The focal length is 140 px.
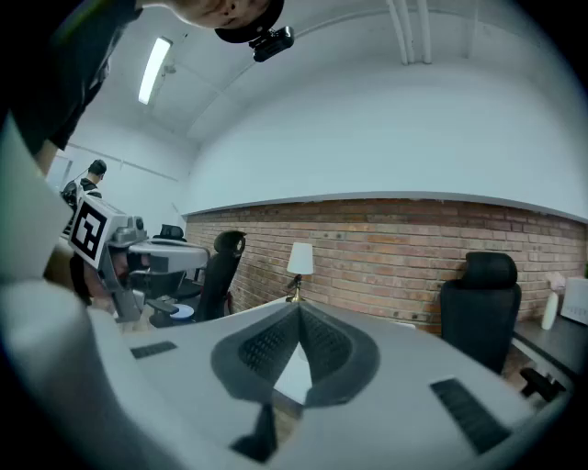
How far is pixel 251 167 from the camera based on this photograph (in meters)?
1.274

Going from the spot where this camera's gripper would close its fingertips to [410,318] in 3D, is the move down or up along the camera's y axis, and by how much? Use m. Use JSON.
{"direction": "down", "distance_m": 0.412}

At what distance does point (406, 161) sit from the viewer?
0.584m

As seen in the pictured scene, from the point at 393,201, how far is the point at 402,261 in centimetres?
35.3

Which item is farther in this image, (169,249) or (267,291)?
(267,291)

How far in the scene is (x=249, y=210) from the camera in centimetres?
138.8

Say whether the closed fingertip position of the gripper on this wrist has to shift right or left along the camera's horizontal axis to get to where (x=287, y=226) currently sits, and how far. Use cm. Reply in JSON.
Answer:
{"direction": "left", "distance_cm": 7.3}

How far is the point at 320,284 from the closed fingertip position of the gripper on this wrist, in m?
0.842

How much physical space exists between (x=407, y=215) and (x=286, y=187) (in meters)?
0.813

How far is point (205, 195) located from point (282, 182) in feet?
4.982

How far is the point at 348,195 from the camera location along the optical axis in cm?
78.5

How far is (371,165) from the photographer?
686mm

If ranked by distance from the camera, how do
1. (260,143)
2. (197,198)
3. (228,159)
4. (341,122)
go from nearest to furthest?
1. (341,122)
2. (260,143)
3. (228,159)
4. (197,198)

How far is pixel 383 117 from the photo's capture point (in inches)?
26.24

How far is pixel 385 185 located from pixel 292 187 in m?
0.591

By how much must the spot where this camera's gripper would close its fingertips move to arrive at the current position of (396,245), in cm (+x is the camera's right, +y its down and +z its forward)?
(56.9, 1.0, 58.2)

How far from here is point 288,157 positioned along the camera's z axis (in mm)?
1026

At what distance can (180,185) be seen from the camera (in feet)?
8.359

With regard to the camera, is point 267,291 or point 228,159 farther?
point 228,159

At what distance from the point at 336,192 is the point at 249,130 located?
1539 millimetres

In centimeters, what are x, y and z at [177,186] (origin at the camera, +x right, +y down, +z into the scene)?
(-271.5, -108.6, 249.7)

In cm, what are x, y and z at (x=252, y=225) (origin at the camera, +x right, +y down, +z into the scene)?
(-44.4, -9.0, 133.1)

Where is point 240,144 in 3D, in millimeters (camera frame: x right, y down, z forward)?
(-728, -1153, 1525)

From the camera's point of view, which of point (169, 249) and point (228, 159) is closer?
point (169, 249)

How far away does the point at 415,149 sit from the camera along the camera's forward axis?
55.7 cm

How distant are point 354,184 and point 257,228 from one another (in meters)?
0.915

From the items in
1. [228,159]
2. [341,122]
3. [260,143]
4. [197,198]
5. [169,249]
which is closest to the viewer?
[169,249]
